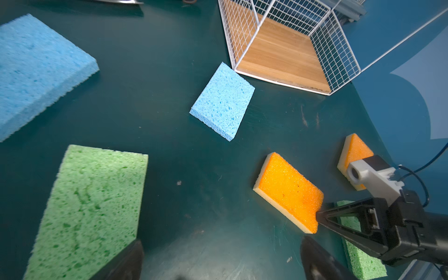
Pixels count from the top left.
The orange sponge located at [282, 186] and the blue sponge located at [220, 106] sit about 15 centimetres from each other.
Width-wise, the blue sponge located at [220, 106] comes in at 7 centimetres.
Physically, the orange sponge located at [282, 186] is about 11 centimetres in length.
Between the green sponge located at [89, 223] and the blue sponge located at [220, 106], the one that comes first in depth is the green sponge.
